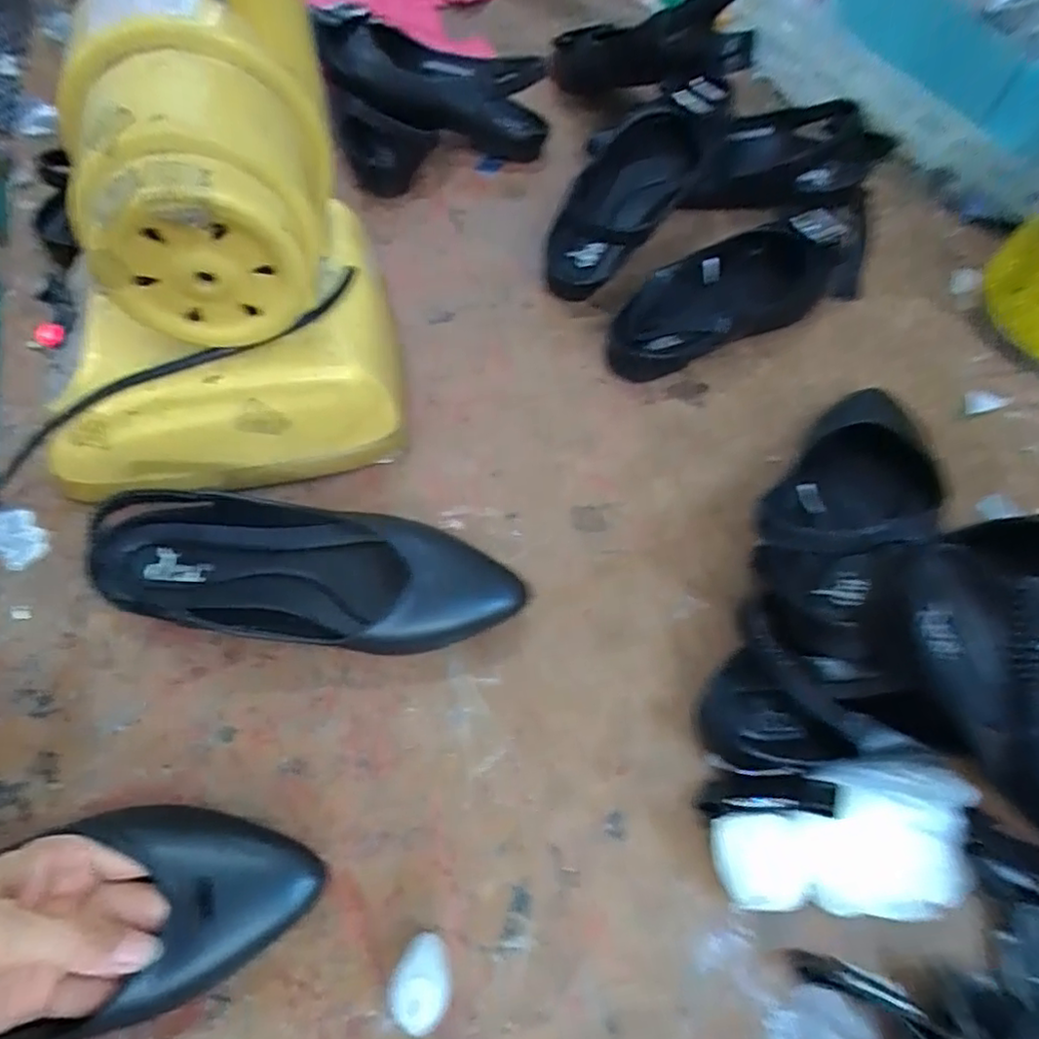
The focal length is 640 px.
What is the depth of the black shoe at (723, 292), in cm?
48.5
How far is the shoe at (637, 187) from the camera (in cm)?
50.9
